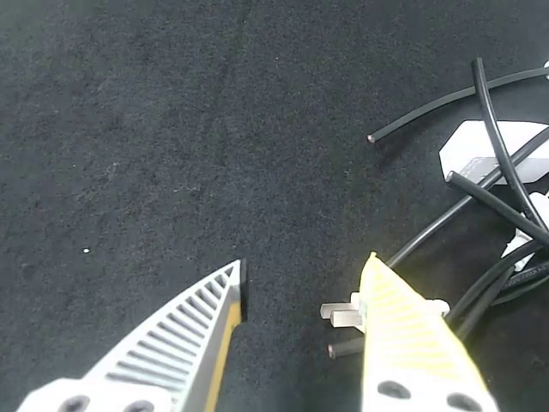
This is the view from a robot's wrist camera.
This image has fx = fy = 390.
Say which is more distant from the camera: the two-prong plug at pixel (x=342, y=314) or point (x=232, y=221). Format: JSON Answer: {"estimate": "point (x=232, y=221)"}
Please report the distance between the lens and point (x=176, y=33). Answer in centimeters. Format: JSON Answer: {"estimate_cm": 24.7}
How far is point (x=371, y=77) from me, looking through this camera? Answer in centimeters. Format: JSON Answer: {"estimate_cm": 23.2}
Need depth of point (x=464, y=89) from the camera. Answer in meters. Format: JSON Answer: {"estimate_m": 0.225}
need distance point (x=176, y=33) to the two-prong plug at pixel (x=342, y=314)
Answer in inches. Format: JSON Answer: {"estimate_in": 7.7}
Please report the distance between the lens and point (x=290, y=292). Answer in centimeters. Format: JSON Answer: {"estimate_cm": 17.5}
